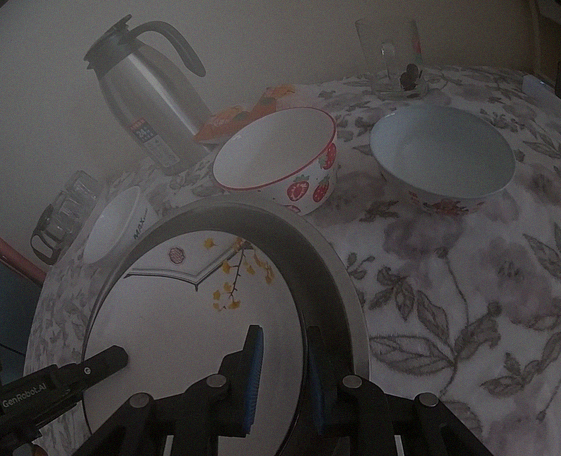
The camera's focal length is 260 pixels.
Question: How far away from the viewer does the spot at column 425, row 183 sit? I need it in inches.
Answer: 7.0

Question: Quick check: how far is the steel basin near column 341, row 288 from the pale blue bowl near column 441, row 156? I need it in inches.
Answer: 6.2

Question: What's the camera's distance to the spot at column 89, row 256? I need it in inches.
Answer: 10.2

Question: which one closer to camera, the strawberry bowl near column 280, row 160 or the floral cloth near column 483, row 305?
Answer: floral cloth

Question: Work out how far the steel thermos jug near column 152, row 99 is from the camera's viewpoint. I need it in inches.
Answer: 11.5

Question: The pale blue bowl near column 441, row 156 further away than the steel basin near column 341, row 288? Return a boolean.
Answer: true

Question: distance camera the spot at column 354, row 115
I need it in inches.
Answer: 11.3

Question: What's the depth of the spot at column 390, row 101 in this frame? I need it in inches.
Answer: 11.4

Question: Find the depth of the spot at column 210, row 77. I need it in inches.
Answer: 16.4

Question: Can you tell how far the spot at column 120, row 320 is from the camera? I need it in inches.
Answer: 6.5

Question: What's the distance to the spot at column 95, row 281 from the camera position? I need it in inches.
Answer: 12.7

